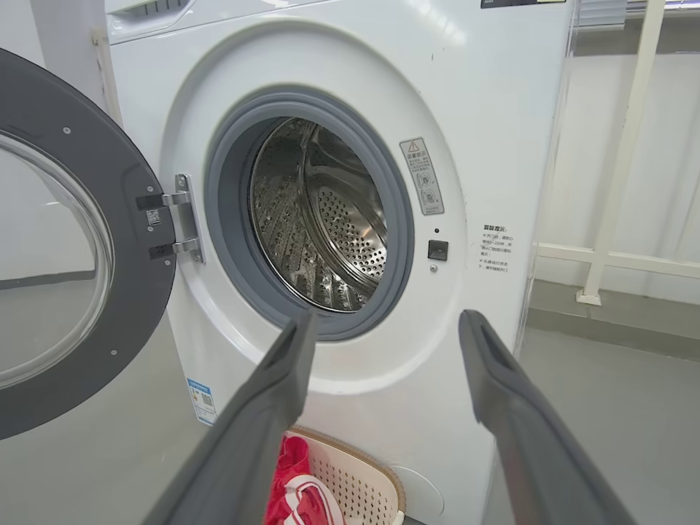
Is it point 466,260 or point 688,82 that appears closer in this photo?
point 466,260

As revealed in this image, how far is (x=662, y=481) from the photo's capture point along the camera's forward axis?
0.57 m

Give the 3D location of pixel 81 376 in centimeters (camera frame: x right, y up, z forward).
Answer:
(-36.3, -15.5, 49.1)

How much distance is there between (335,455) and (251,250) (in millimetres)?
355

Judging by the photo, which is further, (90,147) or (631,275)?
(631,275)

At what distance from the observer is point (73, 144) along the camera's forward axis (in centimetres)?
45.1

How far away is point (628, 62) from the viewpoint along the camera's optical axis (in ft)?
3.17

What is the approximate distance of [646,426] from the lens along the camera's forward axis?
70.1 cm

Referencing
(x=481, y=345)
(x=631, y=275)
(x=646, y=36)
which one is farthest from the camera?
(x=631, y=275)

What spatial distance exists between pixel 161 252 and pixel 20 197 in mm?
167

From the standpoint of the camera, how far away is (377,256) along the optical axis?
0.78 m

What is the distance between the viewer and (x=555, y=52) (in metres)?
0.28

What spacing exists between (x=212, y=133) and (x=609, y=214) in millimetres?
1066

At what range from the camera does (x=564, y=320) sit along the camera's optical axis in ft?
3.43

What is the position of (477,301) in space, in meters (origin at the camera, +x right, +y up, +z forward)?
(0.134, -0.041, 0.365)

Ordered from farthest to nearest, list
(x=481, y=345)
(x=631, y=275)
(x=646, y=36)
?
1. (x=631, y=275)
2. (x=646, y=36)
3. (x=481, y=345)

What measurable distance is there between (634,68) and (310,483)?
1288 mm

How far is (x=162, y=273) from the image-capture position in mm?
553

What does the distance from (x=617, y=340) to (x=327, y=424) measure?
3.063ft

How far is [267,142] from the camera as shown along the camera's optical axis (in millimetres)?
560

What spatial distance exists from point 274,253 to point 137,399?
563 millimetres

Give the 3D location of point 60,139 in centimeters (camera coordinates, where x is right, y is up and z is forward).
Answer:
(-33.6, 14.2, 44.2)

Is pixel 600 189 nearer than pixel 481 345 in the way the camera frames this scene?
No
